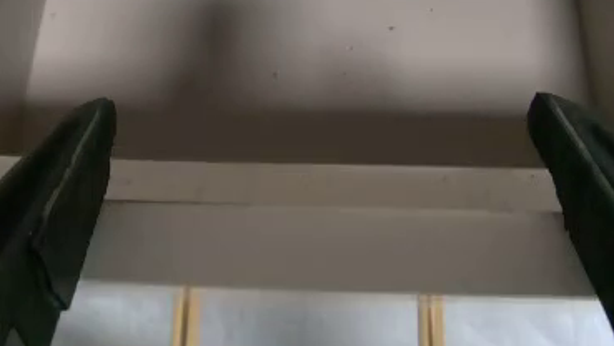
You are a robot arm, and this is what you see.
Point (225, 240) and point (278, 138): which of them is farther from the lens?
Point (278, 138)
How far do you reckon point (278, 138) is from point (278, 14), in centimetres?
~8.1 cm
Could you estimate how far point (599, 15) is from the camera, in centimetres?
~31.1 cm
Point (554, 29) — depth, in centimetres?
~32.6 cm
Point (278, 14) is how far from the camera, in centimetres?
~32.7 cm
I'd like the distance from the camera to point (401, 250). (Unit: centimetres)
~13.1 cm
